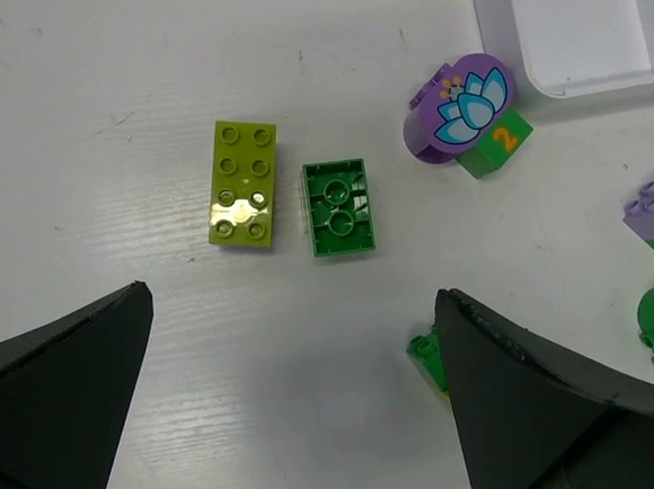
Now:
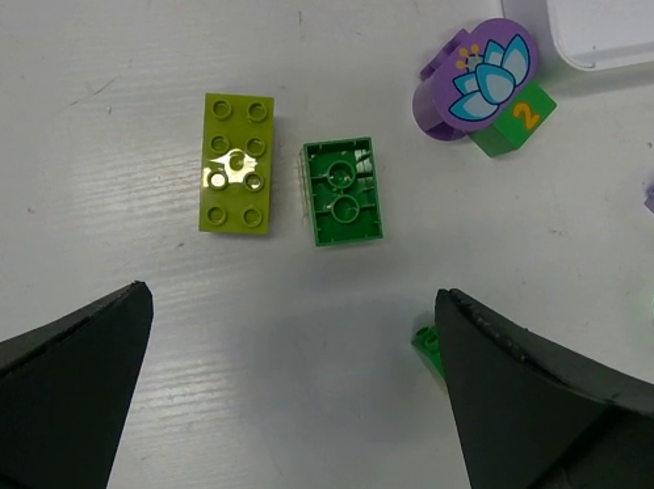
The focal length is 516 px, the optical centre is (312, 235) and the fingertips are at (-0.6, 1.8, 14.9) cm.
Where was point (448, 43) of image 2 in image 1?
[433, 76]
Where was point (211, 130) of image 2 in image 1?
[220, 153]
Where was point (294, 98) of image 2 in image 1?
[295, 127]
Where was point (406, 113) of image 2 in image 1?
[398, 139]
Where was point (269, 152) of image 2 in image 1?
[272, 173]
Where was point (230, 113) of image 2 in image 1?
[237, 138]
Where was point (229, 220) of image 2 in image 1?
[235, 233]
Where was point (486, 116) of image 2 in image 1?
[468, 139]
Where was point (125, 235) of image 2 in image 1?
[141, 250]
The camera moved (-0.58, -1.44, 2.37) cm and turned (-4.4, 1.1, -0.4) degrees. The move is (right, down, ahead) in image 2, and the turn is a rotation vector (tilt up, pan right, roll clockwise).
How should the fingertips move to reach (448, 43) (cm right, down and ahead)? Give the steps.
Match in image 1: (433, 76)
Lens distortion: small
Without the rotation = (433, 76) rotated by (4.4, -1.1, 0.4) degrees = (427, 33)
Parallax in x = 427 - 448 = -21 px
Pixels from centre = 427 - 312 = 115 px
Depth = (focal length * move right - pixels from centre * move ahead) / parallax = (516 * (-0.58) - 115 * 2.37) / (-21) = (-299.28 - 272.55) / (-21) = -571.83 / (-21) = 27.2 cm
Right of the camera = (x - centre x) * depth / focal length = (448 - 312) * 27.2 / 516 = 7.2 cm
Down from the camera = (y - centre y) * depth / focal length = (43 - 235) * 27.2 / 516 = -10.1 cm
Offset = (right, down, depth) - fingertips = (7.2, -10.1, 27.2) - (-0.6, 1.8, 14.9) = (7.8, -11.9, 12.3) cm
Between the fingers? no
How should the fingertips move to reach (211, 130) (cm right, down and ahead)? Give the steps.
Match in image 1: (220, 153)
Lens distortion: small
Without the rotation = (220, 153) rotated by (4.4, -1.1, 0.4) degrees = (209, 111)
Parallax in y = 111 - 130 = -19 px
Pixels from centre = 111 - 235 = -124 px
Depth = (focal length * move down - pixels from centre * move ahead) / parallax = (516 * (-1.44) - (-124) * 2.37) / (-19) = (-743.04 - (-293.88)) / (-19) = -449.16 / (-19) = 23.6 cm
Right of the camera = (x - centre x) * depth / focal length = (211 - 312) * 23.6 / 516 = -4.6 cm
Down from the camera = (y - centre y) * depth / focal length = (130 - 235) * 23.6 / 516 = -4.8 cm
Offset = (right, down, depth) - fingertips = (-4.6, -4.8, 23.6) - (-0.6, 1.8, 14.9) = (-4.0, -6.6, 8.7) cm
Between the fingers? no
